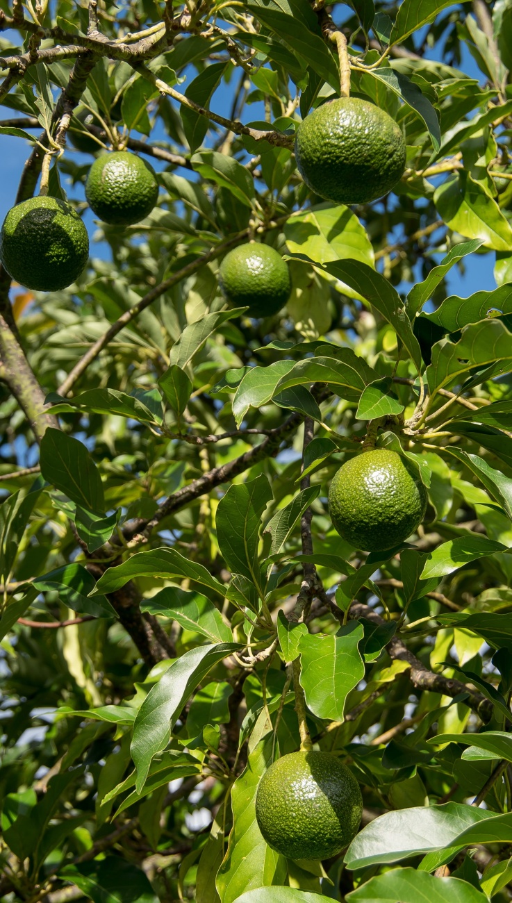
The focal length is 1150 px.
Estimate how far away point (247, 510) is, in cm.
111.2
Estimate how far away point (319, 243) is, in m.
1.383
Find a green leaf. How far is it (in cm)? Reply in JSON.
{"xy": [406, 833], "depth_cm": 91.3}
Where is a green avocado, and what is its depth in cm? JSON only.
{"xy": [308, 806], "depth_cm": 99.2}
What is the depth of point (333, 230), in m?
1.383
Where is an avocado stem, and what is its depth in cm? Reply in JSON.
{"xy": [301, 708], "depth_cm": 108.5}
